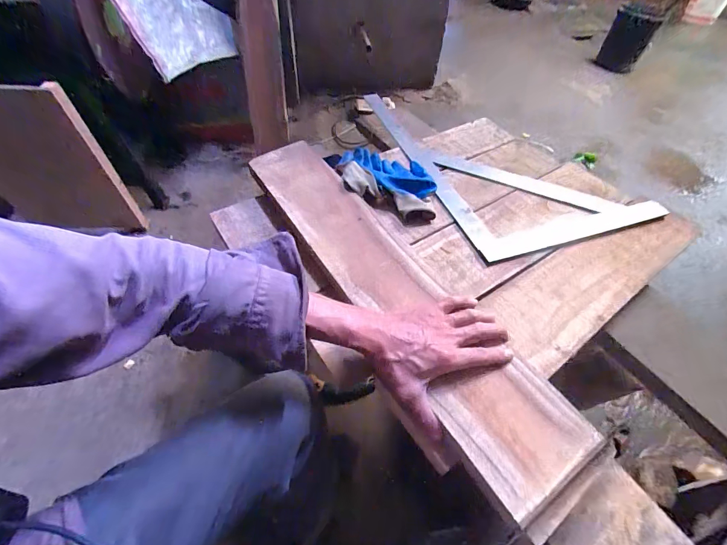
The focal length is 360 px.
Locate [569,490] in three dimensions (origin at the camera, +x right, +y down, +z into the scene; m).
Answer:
(0.203, 0.214, 0.352)

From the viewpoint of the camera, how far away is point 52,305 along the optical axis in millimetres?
254

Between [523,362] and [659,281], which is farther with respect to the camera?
[659,281]

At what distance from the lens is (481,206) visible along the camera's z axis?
66.0cm

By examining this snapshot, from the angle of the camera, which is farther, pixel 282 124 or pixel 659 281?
pixel 282 124

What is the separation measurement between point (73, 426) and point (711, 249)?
209.8cm

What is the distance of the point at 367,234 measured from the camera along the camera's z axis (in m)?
0.557

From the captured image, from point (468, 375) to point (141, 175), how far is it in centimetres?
135.9

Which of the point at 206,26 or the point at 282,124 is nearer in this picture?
the point at 206,26

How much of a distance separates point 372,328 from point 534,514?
233 millimetres

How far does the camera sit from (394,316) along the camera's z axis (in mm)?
436

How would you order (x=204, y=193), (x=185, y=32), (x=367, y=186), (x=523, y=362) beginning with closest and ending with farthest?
1. (x=523, y=362)
2. (x=367, y=186)
3. (x=185, y=32)
4. (x=204, y=193)

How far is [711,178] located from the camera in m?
1.718

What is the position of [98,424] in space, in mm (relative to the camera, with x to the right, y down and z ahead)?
(-651, 373, 893)

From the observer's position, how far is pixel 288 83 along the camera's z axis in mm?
1336

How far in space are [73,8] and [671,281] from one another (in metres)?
1.931

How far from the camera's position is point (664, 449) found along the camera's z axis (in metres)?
0.890

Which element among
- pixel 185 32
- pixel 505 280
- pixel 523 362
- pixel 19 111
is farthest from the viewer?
pixel 185 32

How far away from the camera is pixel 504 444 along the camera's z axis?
1.238ft

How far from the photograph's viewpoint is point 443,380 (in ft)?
1.371

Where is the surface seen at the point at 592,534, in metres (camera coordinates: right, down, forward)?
(0.244, 0.279, 0.381)

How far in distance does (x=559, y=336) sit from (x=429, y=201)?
308mm

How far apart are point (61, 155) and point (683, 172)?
7.831 ft
